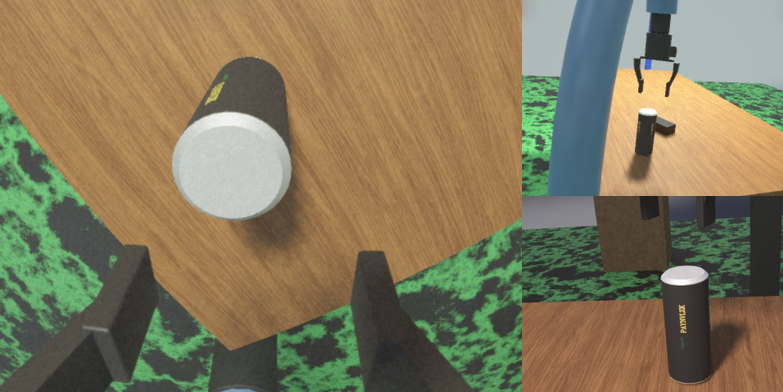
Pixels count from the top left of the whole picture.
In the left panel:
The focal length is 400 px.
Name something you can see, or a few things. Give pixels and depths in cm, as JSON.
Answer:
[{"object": "can", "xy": [237, 143], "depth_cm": 16.5}]

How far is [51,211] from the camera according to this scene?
1382 mm

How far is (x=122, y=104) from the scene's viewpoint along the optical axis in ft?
0.971

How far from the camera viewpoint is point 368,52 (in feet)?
0.885

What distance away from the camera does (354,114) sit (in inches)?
11.58

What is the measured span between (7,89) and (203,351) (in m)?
1.662

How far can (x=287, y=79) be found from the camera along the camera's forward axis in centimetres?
28.3

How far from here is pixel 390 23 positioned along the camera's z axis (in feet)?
0.846

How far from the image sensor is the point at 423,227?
344 millimetres

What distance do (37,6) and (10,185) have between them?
4.376 feet

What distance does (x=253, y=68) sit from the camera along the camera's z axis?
24.0 cm

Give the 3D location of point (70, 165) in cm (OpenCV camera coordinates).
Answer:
(-16.7, -2.6, 32.4)

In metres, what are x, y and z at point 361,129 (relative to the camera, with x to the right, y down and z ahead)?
(0.077, -0.051, 0.300)
